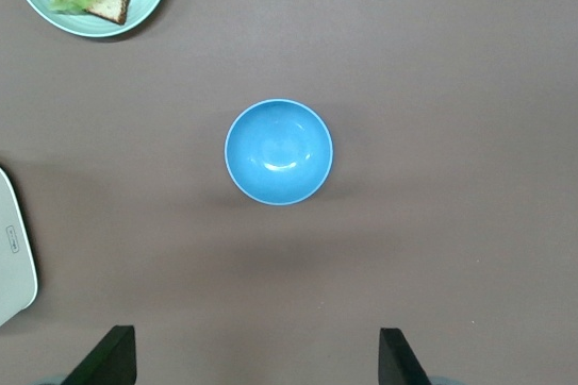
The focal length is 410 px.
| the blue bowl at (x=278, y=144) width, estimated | 14 centimeters |
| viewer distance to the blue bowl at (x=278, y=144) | 55 centimeters |
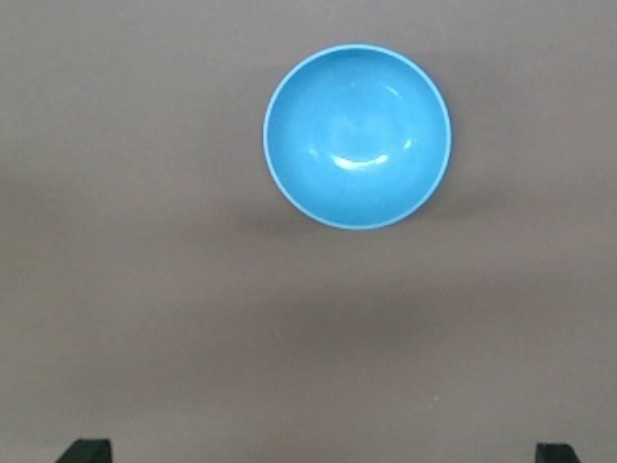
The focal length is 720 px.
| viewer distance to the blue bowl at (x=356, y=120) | 55 centimeters |
